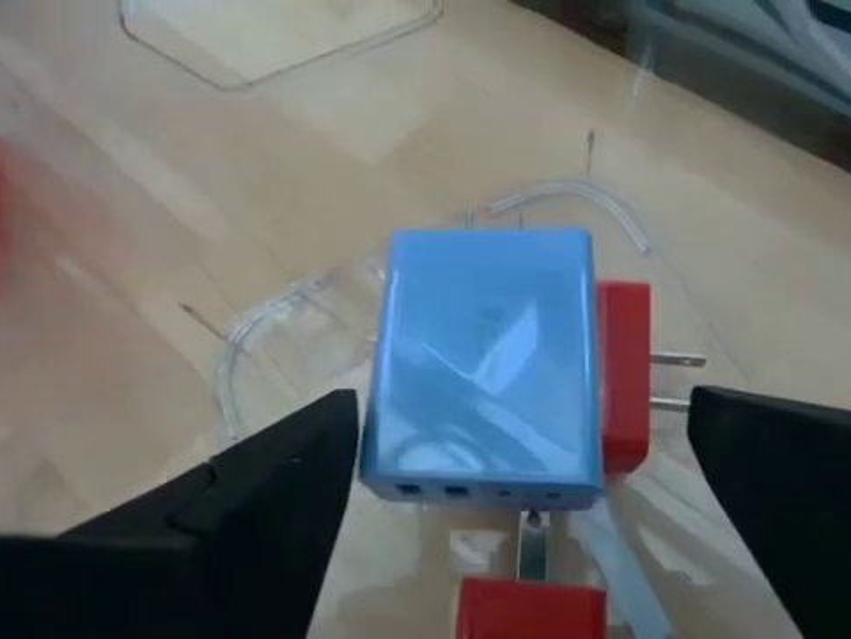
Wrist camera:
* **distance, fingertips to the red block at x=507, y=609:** 37 millimetres
